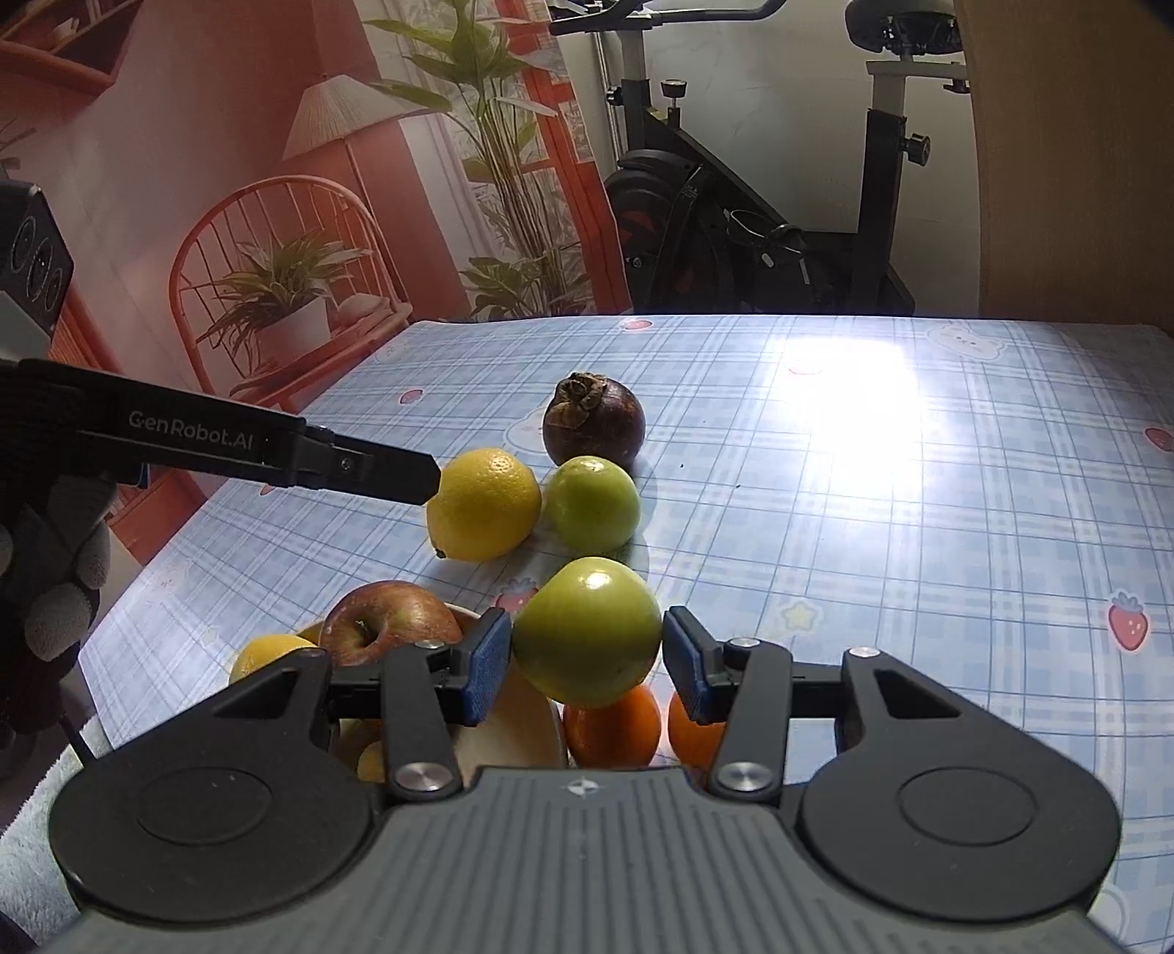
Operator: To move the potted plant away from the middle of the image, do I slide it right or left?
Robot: left
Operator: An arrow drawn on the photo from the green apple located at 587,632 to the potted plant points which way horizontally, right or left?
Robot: left
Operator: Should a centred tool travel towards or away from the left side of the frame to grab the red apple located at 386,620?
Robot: towards
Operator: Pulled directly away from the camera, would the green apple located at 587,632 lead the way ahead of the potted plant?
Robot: no
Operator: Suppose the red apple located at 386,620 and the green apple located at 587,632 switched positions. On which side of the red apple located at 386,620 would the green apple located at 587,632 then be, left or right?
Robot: left
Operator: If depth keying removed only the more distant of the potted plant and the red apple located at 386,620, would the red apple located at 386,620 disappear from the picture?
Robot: no
